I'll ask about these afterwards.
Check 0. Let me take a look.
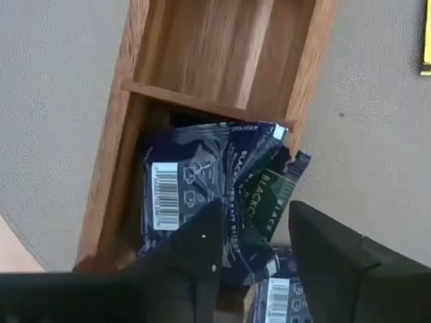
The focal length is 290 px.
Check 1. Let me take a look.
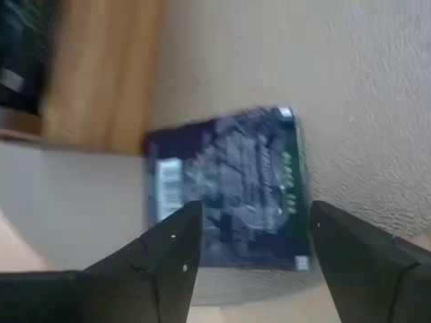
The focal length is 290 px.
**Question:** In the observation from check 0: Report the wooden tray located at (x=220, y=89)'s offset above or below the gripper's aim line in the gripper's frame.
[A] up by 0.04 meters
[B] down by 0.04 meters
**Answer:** A

